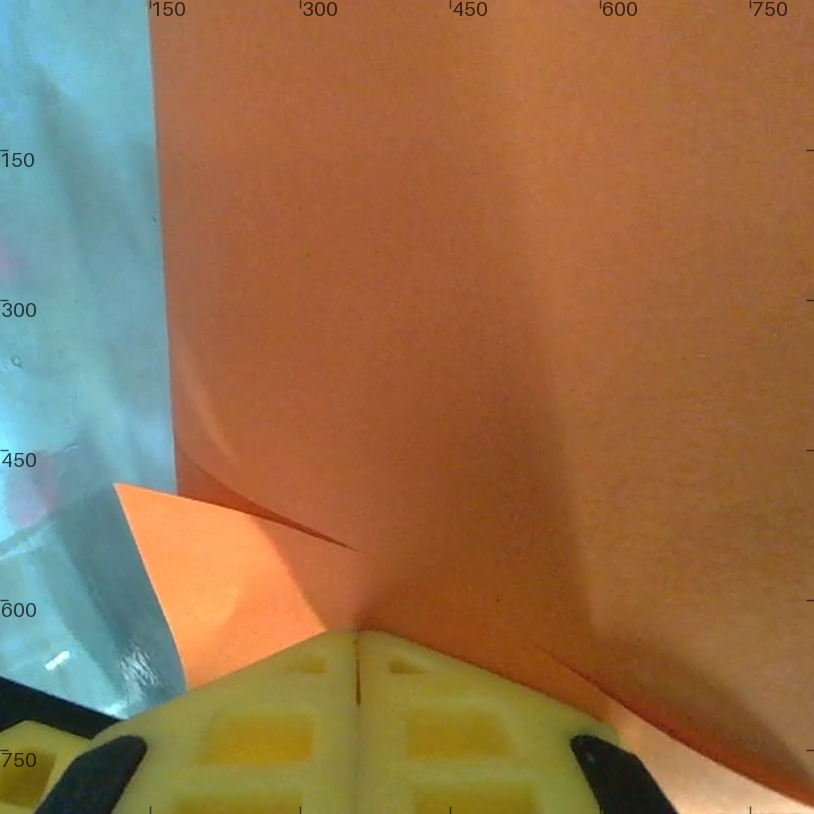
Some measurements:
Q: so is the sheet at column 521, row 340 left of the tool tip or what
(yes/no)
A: no
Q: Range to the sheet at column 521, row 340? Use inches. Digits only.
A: 2.5
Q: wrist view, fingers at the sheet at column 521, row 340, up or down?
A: up
